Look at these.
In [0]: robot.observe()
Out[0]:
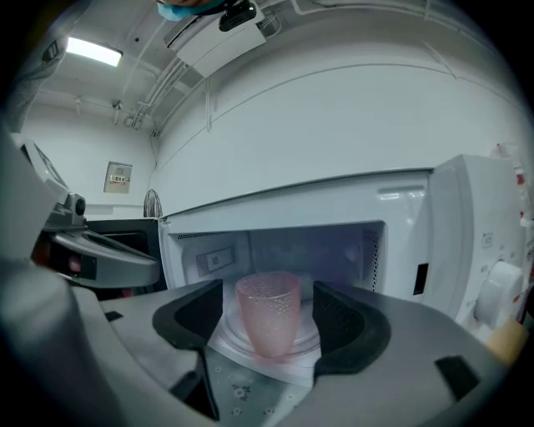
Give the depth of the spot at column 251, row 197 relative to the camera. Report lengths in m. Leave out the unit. 0.100
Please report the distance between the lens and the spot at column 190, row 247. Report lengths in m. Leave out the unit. 0.225
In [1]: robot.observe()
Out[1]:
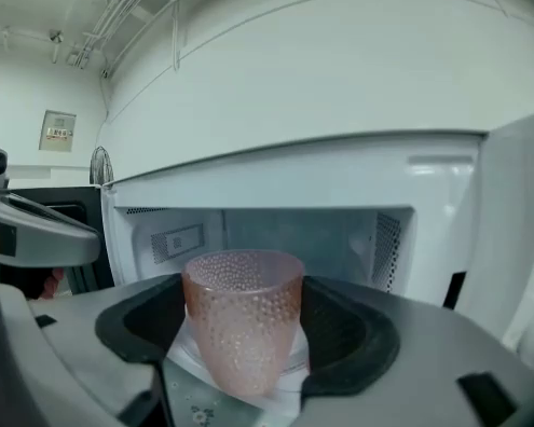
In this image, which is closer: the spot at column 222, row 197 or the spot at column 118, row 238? spot at column 222, row 197
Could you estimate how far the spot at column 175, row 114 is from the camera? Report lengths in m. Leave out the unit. 0.885
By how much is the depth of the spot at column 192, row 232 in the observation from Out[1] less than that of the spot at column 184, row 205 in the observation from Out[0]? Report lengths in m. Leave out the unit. 0.933
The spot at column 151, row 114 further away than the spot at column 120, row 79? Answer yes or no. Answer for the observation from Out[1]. No
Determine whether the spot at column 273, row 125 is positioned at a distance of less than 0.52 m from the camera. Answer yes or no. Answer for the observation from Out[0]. No
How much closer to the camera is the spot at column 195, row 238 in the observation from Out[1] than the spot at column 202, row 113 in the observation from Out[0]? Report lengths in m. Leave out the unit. 0.802
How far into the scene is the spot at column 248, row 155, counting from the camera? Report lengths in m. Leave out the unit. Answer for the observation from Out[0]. 0.858
